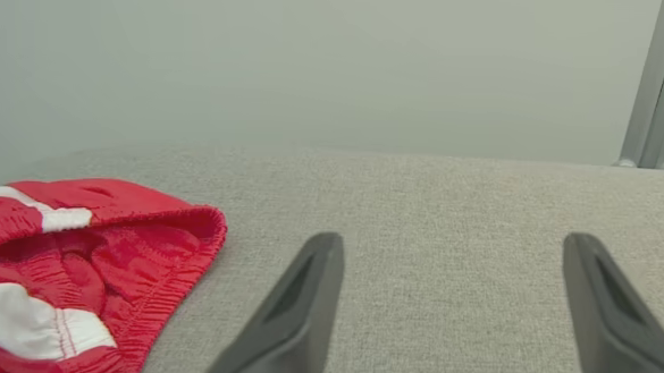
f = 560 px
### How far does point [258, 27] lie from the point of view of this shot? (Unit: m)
0.70m

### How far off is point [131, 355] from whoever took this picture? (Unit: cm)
25cm

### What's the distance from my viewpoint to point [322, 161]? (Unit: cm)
43cm

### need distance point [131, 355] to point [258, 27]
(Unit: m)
0.52m

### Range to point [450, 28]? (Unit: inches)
26in

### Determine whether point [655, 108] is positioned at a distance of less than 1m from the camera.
Yes

